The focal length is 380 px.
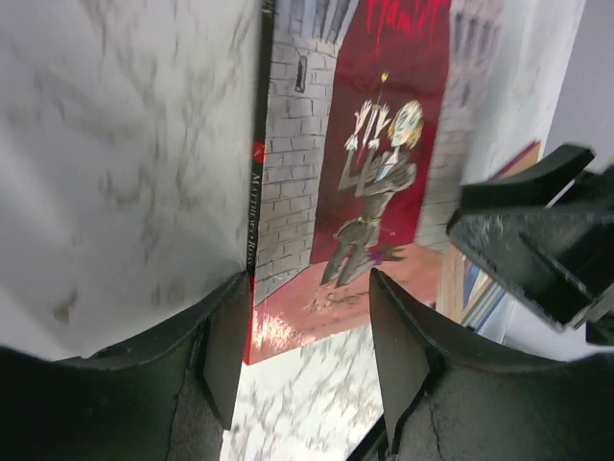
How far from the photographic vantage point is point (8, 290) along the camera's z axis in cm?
9.2

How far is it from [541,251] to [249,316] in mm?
144

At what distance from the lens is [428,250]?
242 millimetres

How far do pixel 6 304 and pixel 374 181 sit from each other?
5.56 inches

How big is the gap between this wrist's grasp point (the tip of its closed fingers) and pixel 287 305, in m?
0.028

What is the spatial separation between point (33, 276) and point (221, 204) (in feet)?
0.186

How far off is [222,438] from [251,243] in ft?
0.222

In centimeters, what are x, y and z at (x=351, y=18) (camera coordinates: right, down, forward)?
(1.4, -7.7, 13.5)

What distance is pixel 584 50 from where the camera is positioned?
39.8cm

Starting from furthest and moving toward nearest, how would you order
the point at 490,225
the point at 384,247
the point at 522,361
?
the point at 384,247, the point at 490,225, the point at 522,361

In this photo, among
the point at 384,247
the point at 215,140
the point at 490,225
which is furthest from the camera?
the point at 384,247

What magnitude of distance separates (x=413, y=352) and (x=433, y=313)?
2.0 cm

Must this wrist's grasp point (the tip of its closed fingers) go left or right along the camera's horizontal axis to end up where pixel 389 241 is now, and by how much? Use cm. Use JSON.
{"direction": "right", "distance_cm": 4.4}

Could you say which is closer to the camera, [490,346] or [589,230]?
[490,346]

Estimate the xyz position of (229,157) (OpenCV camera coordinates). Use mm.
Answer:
(-28, -25, 125)

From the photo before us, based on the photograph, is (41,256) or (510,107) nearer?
(41,256)

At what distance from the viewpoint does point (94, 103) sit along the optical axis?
0.090 meters

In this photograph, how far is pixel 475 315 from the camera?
1.622ft

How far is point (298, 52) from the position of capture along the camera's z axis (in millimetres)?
126

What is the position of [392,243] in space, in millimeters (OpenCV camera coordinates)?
(45, 6, 210)

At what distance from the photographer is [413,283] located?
244 mm

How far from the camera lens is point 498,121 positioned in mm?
291

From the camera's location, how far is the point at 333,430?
0.288m

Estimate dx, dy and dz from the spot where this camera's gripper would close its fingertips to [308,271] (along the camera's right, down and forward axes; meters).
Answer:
(0.000, -0.001, 0.022)

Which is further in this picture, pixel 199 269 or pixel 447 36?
pixel 447 36

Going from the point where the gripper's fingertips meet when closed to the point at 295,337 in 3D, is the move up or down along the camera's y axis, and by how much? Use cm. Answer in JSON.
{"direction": "down", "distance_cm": 3.3}
